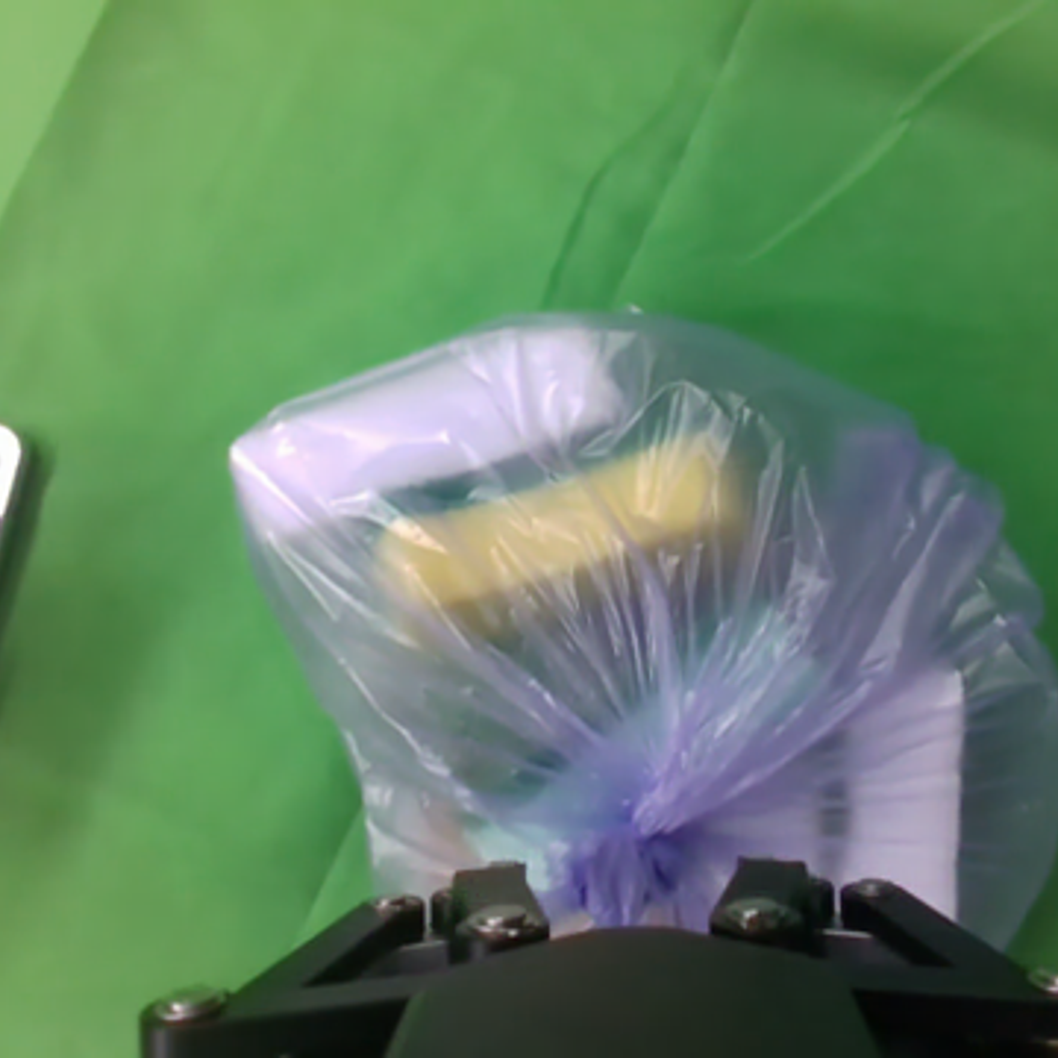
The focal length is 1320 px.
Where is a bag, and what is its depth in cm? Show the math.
Location: (653, 592)
Edges: (281, 612), (1033, 637)
Apparent span = sqrt((1033 - 281)^2 + (637 - 612)^2) = 752 px
Physical span: about 19.6 cm
Distance from the camera = focal length * physical span / apparent span = 1320 * 19.6 / 752 = 34.4 cm
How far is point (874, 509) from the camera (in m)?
0.325
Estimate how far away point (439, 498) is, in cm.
33.2
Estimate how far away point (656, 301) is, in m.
0.421
